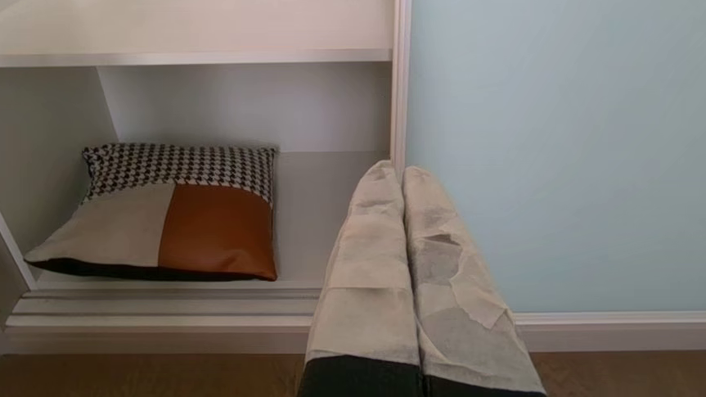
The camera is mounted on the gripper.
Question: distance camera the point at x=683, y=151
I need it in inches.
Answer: 29.5

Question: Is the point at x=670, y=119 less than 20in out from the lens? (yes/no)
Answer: No.

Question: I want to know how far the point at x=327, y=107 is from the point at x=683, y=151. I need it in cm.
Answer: 78.5

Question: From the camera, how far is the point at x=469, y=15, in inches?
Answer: 24.8

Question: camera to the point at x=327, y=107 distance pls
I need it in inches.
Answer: 51.4

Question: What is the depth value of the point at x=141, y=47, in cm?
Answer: 76.0

